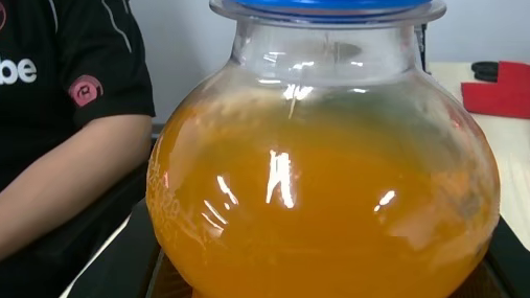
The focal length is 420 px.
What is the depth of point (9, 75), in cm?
52.2
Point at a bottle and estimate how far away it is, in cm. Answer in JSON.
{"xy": [301, 293], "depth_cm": 6.0}
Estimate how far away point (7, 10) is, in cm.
51.8
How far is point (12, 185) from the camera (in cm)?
47.2
